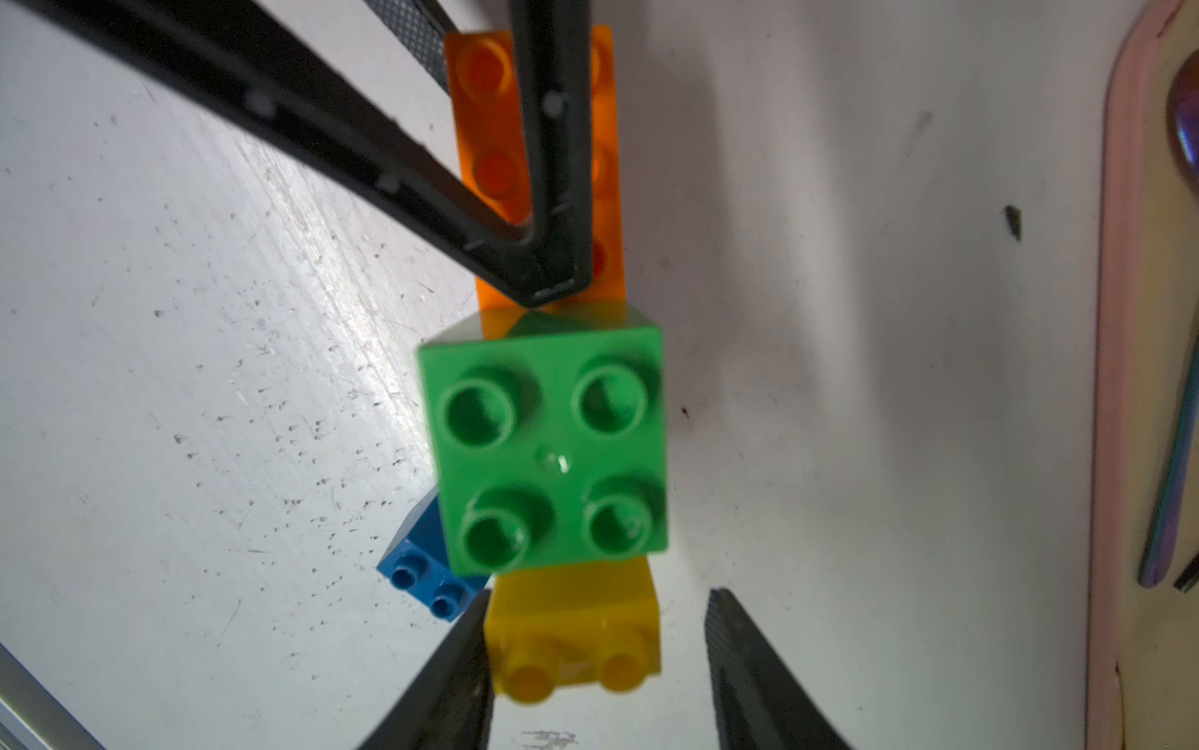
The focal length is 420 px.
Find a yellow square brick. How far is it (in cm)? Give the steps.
Pixel: (572, 618)
Edges: (486, 641), (659, 620)
Apparent span = √((659 − 486)² + (641 − 620)²) = 174 px
True span ≈ 3.1 cm
Distance from the camera = focal length × true span / apparent span = 420 × 3.1 / 174 = 7.5 cm
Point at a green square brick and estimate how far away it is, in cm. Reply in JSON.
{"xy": [543, 402], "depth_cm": 6.6}
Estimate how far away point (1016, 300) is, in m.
0.160
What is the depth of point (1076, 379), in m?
0.171
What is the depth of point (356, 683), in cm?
18.8
